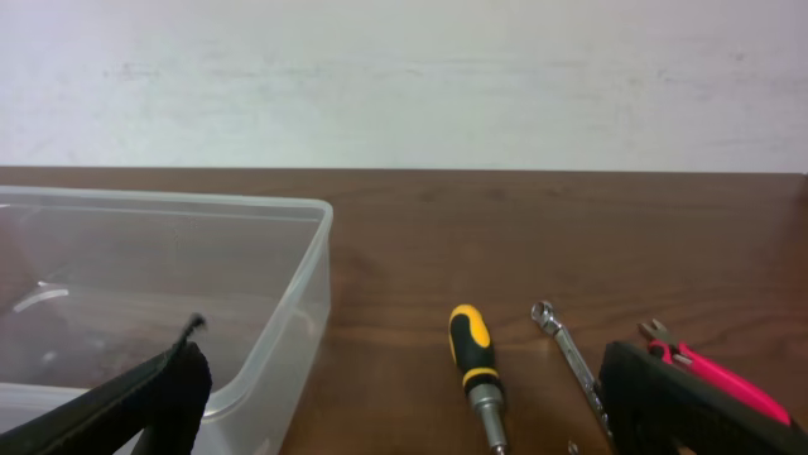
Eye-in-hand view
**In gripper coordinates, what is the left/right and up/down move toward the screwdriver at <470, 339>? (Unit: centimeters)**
right: 4.8cm, down: 12.0cm

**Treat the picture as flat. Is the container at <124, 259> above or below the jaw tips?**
above

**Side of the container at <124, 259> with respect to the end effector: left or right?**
left

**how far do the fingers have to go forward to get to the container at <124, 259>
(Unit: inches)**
8.6in

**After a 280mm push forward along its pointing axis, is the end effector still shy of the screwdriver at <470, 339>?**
no

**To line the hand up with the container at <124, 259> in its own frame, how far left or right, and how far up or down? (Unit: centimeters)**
left: 22.9cm, down: 9.3cm

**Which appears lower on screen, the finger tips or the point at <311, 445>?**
the point at <311, 445>

